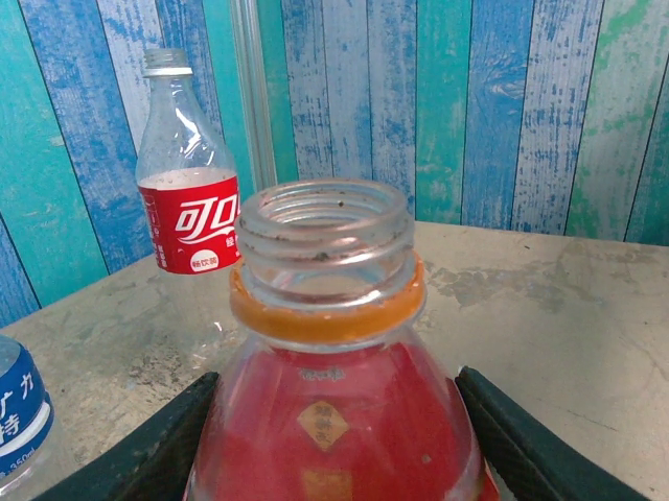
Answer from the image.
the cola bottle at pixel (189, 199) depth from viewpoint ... 277mm
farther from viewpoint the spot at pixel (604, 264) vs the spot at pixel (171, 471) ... The spot at pixel (604, 264)
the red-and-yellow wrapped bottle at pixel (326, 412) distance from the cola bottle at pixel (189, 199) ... 246mm
